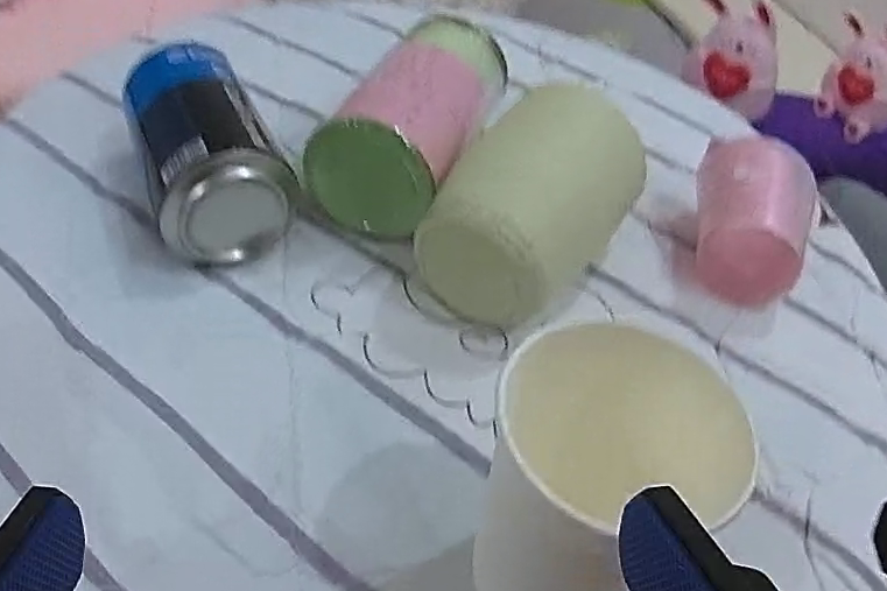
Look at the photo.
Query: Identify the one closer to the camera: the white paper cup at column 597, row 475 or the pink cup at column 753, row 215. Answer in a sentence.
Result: From the camera's viewpoint, the closer of the white paper cup at column 597, row 475 and the pink cup at column 753, row 215 is the white paper cup.
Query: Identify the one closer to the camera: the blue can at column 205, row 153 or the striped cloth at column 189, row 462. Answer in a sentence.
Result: From the camera's viewpoint, the closer of the blue can at column 205, row 153 and the striped cloth at column 189, row 462 is the striped cloth.
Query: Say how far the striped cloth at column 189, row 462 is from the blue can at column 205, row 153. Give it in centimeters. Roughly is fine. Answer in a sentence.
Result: The Euclidean distance from the striped cloth at column 189, row 462 to the blue can at column 205, row 153 measures 13 centimeters.
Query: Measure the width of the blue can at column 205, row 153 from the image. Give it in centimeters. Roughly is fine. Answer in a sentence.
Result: Width-wise, the blue can at column 205, row 153 comes in at 6 centimeters.
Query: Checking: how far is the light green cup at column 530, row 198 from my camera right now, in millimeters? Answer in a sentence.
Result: The light green cup at column 530, row 198 appears at a camera distance of 279 millimeters.
